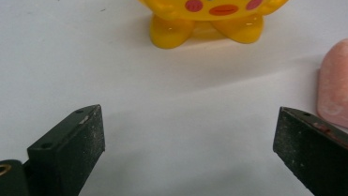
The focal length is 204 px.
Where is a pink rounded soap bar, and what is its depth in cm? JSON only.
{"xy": [345, 86], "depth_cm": 10.8}
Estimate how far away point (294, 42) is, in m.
0.159
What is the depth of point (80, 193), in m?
0.105
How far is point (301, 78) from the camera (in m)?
0.142
